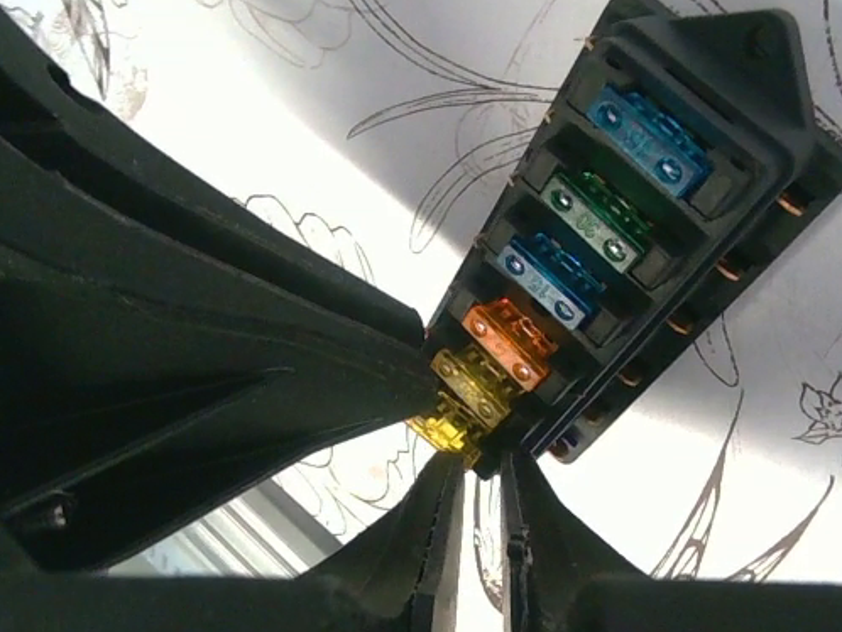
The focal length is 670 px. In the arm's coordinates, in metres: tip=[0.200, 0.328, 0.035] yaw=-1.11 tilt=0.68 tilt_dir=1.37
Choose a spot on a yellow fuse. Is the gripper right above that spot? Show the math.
Yellow fuse: pixel (469, 403)
Spot straight below the gripper: (468, 458)
Offset right in the image ≈ 0.002 m
Offset up in the image ≈ 0.015 m
Image right, in the arm's axes = (cos(yaw), sin(yaw)) = (cos(-1.11), sin(-1.11)) = (0.445, -0.896)
Image up, in the arm's axes = (-sin(yaw), cos(yaw)) = (0.896, 0.445)
Move = offset right * image right + offset up * image up = 0.002 * (0.445, -0.896) + 0.015 * (0.896, 0.445) = (0.014, 0.005) m
New position = tip + move = (0.200, 0.328) + (0.014, 0.005) = (0.214, 0.333) m
Distance to move = sqrt(0.014^2 + 0.005^2) = 0.015 m
Lined up (within 0.02 m)? 0.015 < 0.02, so yes
